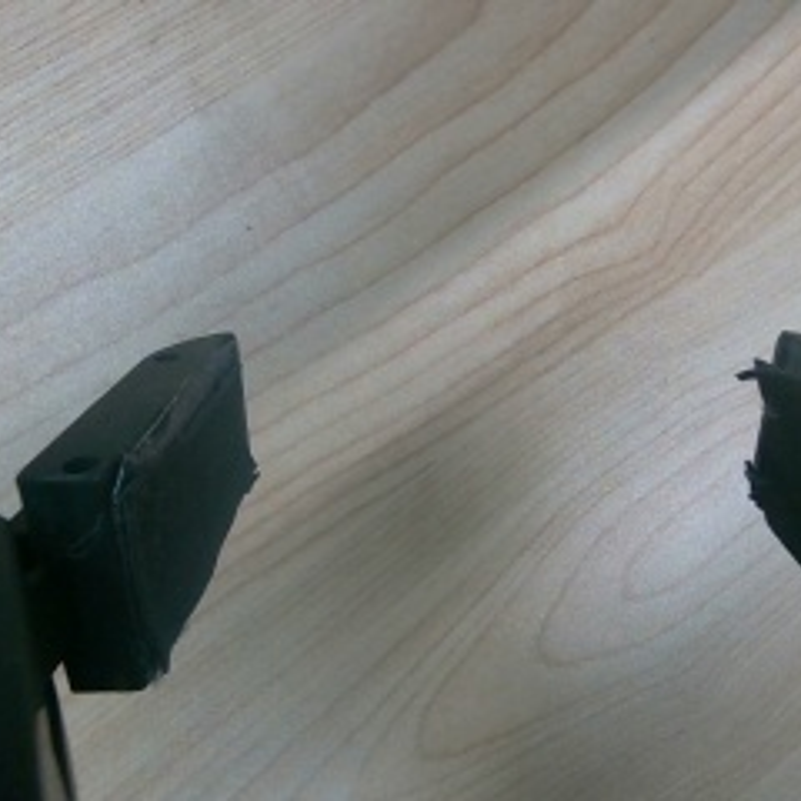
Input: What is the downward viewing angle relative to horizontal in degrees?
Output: 85 degrees
